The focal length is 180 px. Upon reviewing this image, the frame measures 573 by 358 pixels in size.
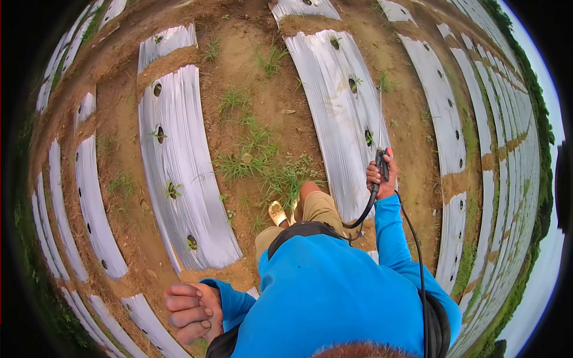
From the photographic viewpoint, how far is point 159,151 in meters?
1.036

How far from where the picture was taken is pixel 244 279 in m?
1.247

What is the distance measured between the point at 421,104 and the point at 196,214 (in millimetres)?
2325

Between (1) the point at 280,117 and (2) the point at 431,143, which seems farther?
(2) the point at 431,143

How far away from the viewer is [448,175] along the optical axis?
59.16 inches

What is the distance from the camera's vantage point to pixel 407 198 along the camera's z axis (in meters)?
1.551

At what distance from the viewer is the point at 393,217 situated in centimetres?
44.3

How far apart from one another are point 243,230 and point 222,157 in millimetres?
559

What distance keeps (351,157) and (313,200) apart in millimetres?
640

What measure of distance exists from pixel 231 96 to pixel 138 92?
93.6cm

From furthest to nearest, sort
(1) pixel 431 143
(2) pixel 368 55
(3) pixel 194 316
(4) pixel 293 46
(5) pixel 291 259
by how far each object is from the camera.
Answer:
1. (1) pixel 431 143
2. (2) pixel 368 55
3. (4) pixel 293 46
4. (5) pixel 291 259
5. (3) pixel 194 316

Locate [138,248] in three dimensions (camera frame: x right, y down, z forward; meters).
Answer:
(-1.482, 0.602, 1.251)

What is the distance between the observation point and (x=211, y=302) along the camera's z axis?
219 mm

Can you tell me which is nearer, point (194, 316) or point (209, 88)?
point (194, 316)

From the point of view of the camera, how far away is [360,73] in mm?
1158

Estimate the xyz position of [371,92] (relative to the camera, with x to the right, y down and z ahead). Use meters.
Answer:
(0.635, -0.745, 1.198)

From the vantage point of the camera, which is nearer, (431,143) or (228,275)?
(228,275)

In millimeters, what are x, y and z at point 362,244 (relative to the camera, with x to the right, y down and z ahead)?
(582, 462, 1341)

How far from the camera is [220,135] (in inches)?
49.28

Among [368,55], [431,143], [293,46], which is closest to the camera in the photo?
[293,46]

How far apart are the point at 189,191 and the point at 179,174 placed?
0.138m

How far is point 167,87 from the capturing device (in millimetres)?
1010

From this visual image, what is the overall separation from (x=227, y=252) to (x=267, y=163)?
0.698 m
